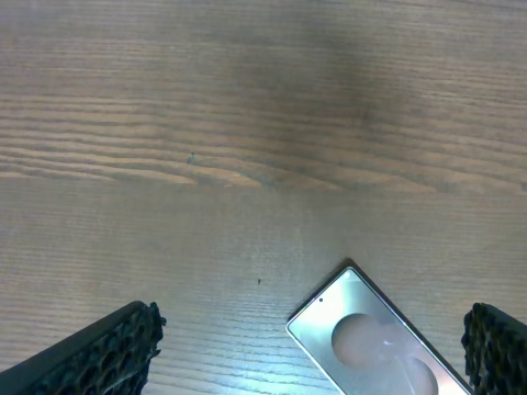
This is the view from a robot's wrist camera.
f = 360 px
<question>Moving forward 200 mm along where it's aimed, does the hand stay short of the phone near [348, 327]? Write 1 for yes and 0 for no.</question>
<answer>0</answer>
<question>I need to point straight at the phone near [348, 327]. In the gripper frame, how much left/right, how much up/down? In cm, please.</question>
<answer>right: 3.1 cm and down: 16.4 cm</answer>
